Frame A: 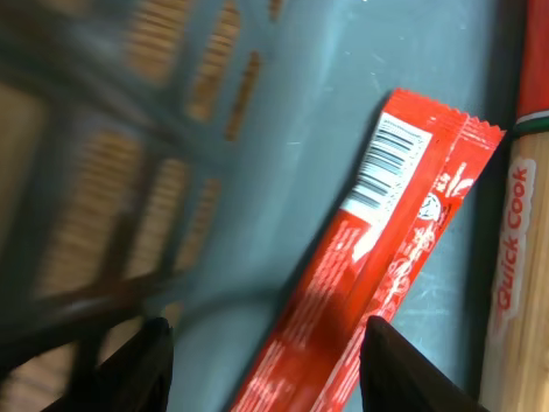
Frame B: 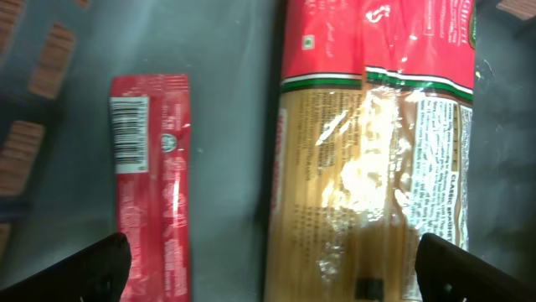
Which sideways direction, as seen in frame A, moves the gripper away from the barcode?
Left.
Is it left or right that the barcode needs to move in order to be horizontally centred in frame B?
Right.
